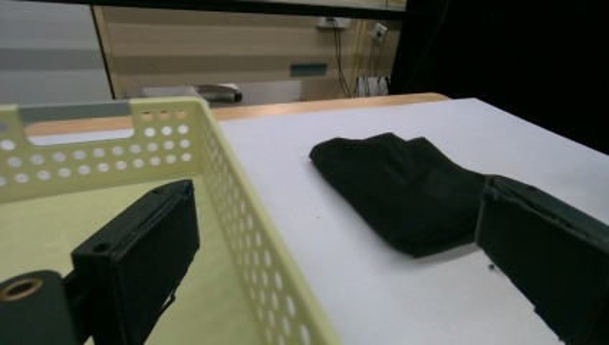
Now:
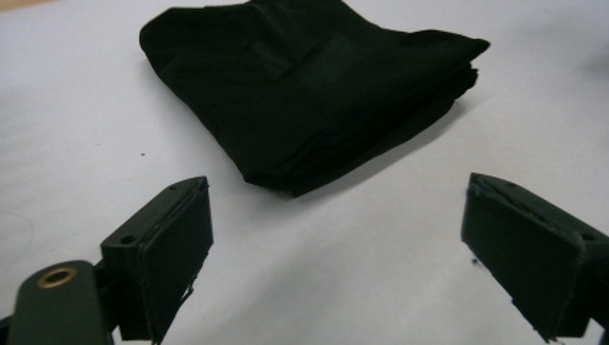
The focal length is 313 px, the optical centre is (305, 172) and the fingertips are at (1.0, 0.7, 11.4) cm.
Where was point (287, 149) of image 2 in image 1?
[421, 226]
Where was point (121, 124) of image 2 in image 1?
[302, 198]
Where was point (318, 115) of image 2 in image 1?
[438, 211]
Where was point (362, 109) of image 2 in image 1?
[462, 213]
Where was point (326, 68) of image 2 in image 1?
[434, 187]
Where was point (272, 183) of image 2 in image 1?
[404, 247]
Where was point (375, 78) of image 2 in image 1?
[467, 197]
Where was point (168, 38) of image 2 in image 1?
[333, 153]
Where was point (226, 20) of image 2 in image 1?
[367, 149]
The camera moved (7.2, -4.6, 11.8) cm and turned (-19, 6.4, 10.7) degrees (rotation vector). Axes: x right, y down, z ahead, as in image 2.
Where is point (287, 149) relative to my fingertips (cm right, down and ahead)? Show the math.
Same point in image 1: (421, 226)
Lens distortion: small
Corrected for the turn = (421, 226) rotated by (19, -6.4, -10.7) degrees = (382, 103)
Parallax in x = 382 - 287 = 95 px
Pixels from centre = 382 - 305 = 77 px
Depth = (focal length × move right - pixels from centre × move ahead) / parallax = (313 × 7.2 - 77 × 11.8) / 95 = (2253.6 - 908.6) / 95 = 1345 / 95 = 14.2 cm
Right of the camera = (x - centre x) × depth / focal length = (287 - 305) × 14.2 / 313 = -0.8 cm
Down from the camera = (y - centre y) × depth / focal length = (149 - 172) × 14.2 / 313 = -1.0 cm
From the fingertips = (right, down, depth) - fingertips = (-0.8, -1.0, 14.2) - (1.0, 0.7, 11.4) = (-1.8, -1.7, 2.8) cm
Is that point where the fingertips would close? no
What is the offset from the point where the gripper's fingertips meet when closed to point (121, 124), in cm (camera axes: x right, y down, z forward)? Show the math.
Same point in image 1: (302, 198)
Lens distortion: small
Corrected for the turn = (302, 198) rotated by (19, -6.4, -10.7) degrees = (261, 96)
Parallax in x = 261 - 121 = 140 px
Pixels from centre = 261 - 305 = -44 px
Depth = (focal length × move right - pixels from centre × move ahead) / parallax = (313 × 7.2 - (-44) × 11.8) / 140 = (2253.6 - (-519.2)) / 140 = 2772.8 / 140 = 19.8 cm
Right of the camera = (x - centre x) × depth / focal length = (121 - 305) × 19.8 / 313 = -11.6 cm
Down from the camera = (y - centre y) × depth / focal length = (124 - 172) × 19.8 / 313 = -3.0 cm
From the fingertips = (right, down, depth) - fingertips = (-11.6, -3.0, 19.8) - (1.0, 0.7, 11.4) = (-12.6, -3.7, 8.4) cm
Is that point where the fingertips would close? no
